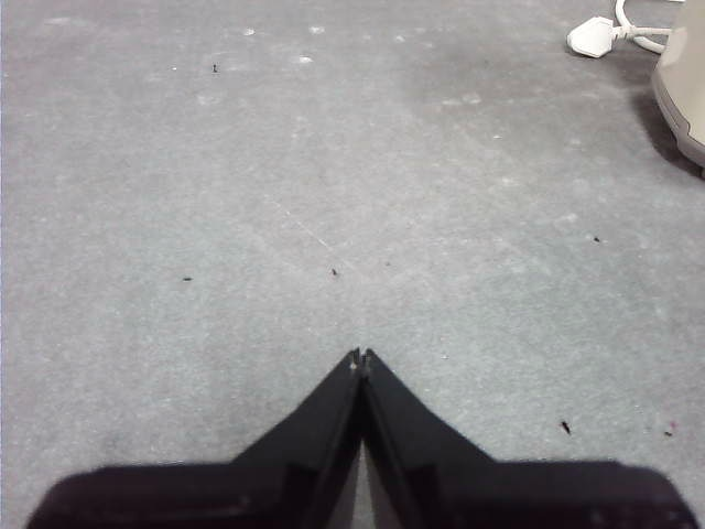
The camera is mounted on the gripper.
1. What's the depth of the surface at (446, 408) in this frame in cm? No need to be exact. Return JSON.
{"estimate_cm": 20}
2. Give me the range from the camera to the surface at (599, 211). (in cm) No need to be exact. Return JSON.
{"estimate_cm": 29}
3. What's the depth of the surface at (260, 171) in this frame in cm? No need to be exact. Return JSON.
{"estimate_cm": 31}
4. Along the viewing direction, how far away is the surface at (257, 94) in cm? No need to be exact. Return JSON.
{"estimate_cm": 38}
